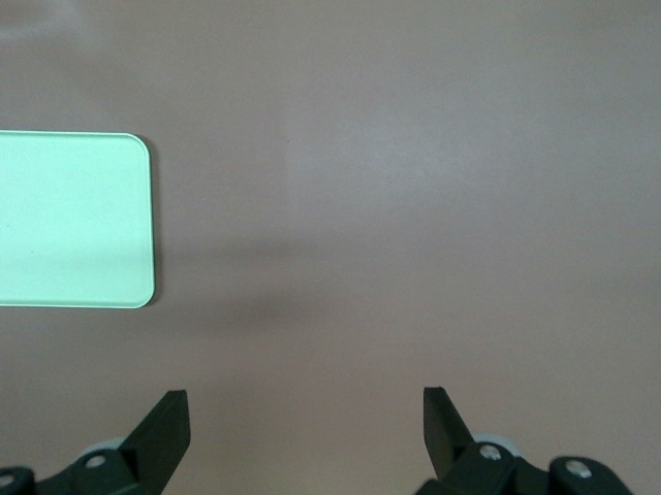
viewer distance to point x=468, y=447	111 mm
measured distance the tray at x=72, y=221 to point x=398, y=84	533 mm
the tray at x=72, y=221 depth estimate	607 mm
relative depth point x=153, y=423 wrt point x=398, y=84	-456 mm
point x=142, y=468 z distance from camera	115 mm
